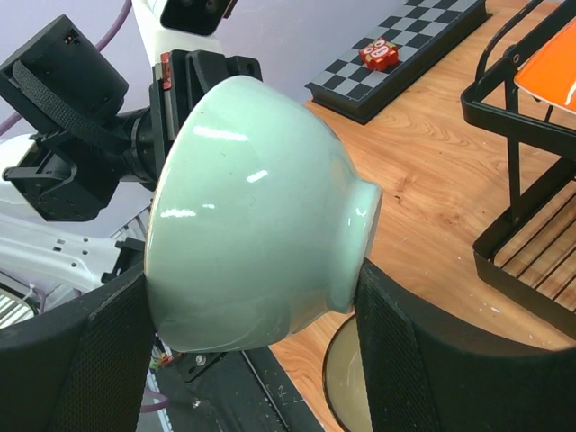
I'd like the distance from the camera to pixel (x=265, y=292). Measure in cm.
12.5 cm
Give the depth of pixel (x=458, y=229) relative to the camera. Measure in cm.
47.1 cm
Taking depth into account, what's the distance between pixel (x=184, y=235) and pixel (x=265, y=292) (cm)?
3.2 cm
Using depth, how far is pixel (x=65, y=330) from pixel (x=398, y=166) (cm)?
54.7 cm
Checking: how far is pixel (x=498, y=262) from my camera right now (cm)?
42.6 cm
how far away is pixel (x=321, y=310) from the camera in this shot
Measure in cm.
14.3 cm
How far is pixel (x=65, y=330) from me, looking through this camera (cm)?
7.6 cm
